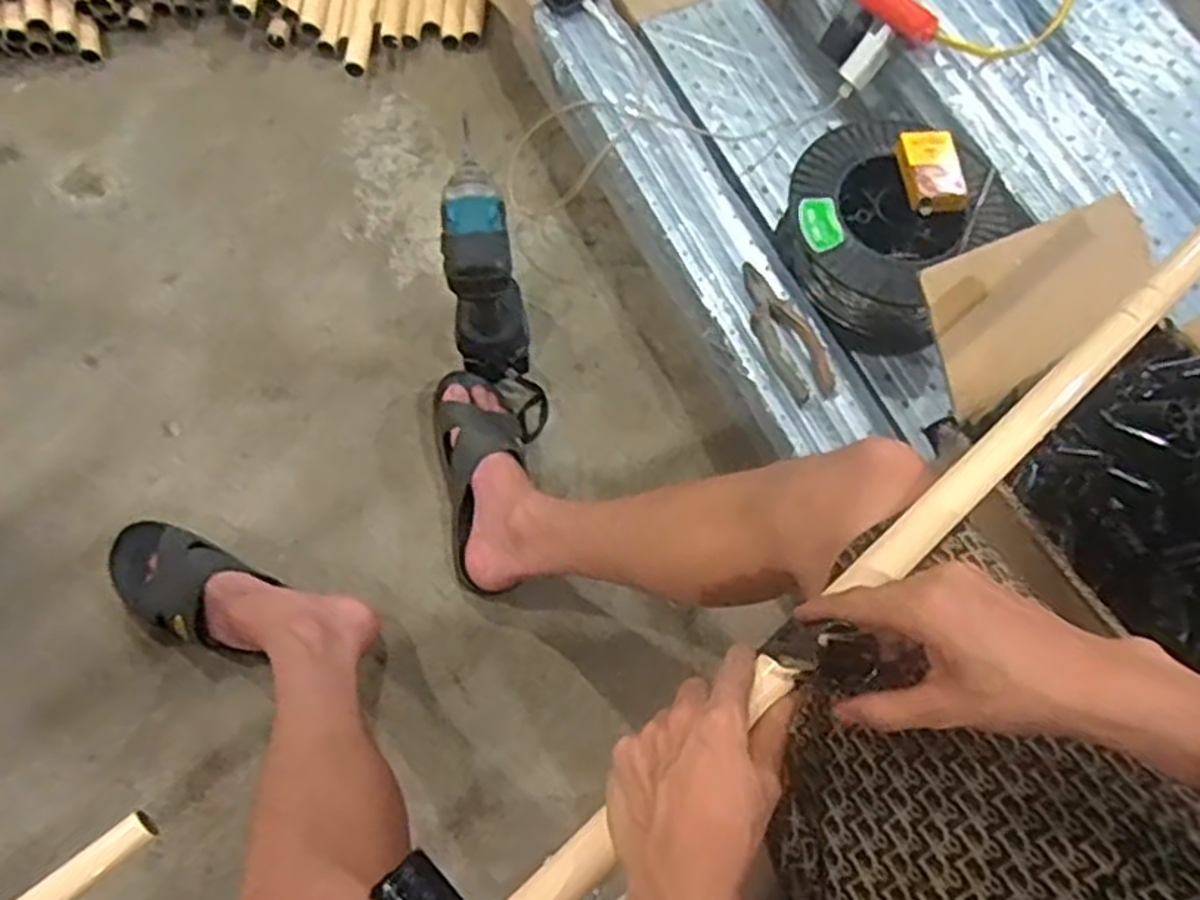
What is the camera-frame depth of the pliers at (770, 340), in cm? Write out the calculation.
Opposite edges: (742, 266), (830, 399)
True size across the line of sight ≈ 16.5 cm
Apparent size = √((830 - 742)² + (399 - 266)²) = 159 px
Focal length ≈ 880 px
Depth = focal length · true size / apparent size = 880 · 16.5 / 159 = 91.3 cm
